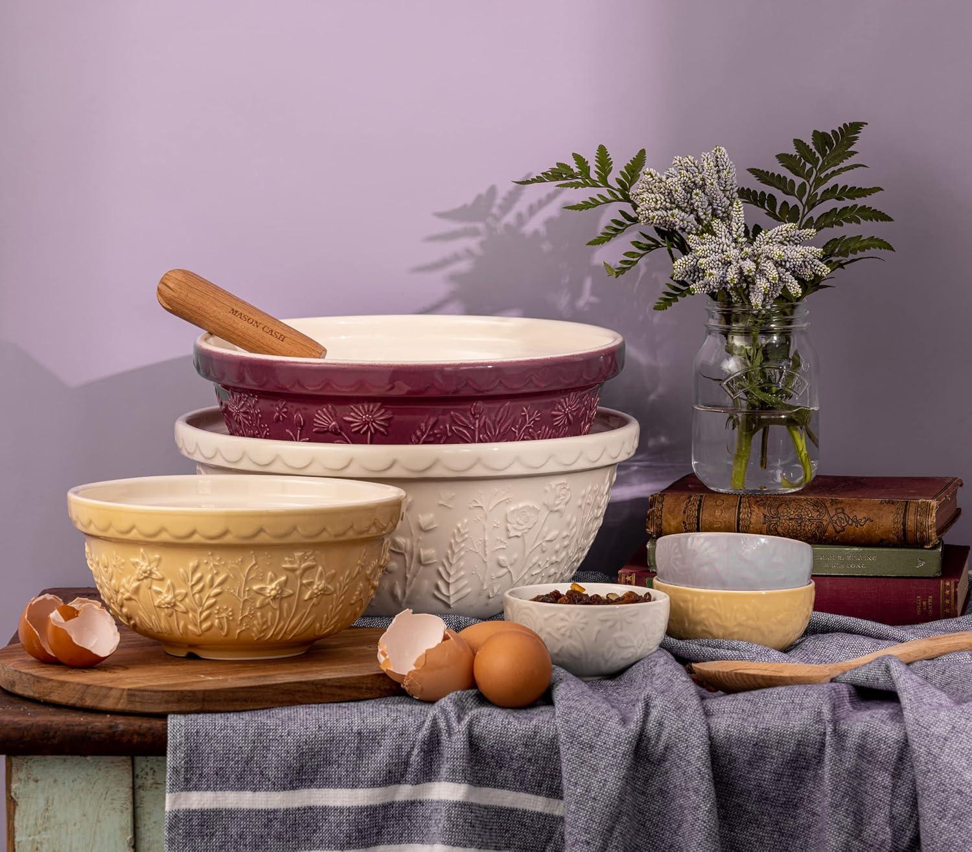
A straight line from the yellow ceramic mixing bowl at [236, 556] to the green hardcover book at [864, 562] would be 43 cm long.
The image puts the cream ceramic mixing bowl at [455, 505] at a depth of 110 cm.
The camera sees the brown leather book at [818, 511] at a depth of 116 cm.
With the yellow ceramic mixing bowl at [236, 556] set to zero depth, the glass mason jar at [756, 402] sits at 22 cm.
Taking depth into account, the brown leather book at [818, 511] and the glass mason jar at [756, 402] are 9 cm apart.
Seen from the camera, the green hardcover book at [864, 562] lies at a depth of 116 cm.
Of the burgundy ceramic mixing bowl at [419, 382] and the point at [222, 116], the one with the larger depth is the point at [222, 116].
